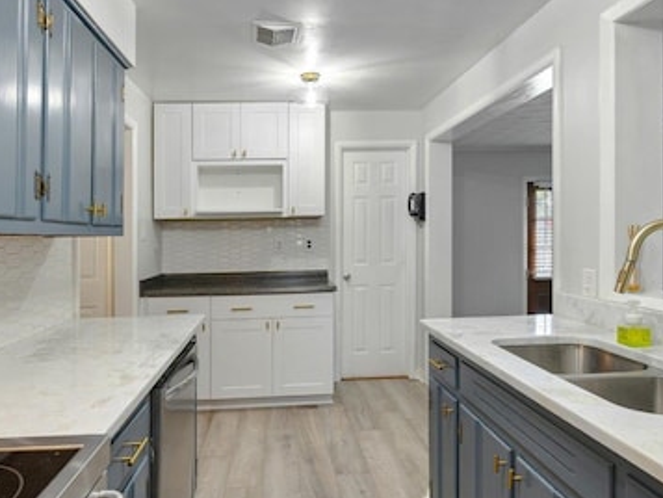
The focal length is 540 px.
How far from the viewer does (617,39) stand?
223 centimetres

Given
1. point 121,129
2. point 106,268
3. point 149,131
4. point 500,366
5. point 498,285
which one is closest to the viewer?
point 500,366

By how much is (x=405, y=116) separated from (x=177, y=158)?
2.07m

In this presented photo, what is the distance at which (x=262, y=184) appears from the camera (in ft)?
15.6

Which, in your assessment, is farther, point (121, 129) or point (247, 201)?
point (247, 201)

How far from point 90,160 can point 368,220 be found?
3113mm

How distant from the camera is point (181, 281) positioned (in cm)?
453

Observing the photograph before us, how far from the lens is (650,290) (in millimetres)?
2159

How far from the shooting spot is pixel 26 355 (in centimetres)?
179

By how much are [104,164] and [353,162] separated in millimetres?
2929

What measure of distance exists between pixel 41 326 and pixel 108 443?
4.57ft

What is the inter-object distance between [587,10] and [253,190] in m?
2.98

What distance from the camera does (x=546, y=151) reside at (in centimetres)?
639

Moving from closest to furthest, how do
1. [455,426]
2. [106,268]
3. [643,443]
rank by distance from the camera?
[643,443], [455,426], [106,268]

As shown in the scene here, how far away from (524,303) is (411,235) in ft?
7.48

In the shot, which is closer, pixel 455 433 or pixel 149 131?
pixel 455 433

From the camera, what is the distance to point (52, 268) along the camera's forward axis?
2375 millimetres

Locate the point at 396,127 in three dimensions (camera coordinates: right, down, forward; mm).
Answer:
(585, -1100, 4983)

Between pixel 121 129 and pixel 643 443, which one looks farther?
pixel 121 129

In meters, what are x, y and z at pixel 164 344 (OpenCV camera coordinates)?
(-0.63, 0.36, 1.98)

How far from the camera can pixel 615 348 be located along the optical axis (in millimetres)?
1889

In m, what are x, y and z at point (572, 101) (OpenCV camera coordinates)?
(1.10, -0.67, 2.54)

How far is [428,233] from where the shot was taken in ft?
15.5
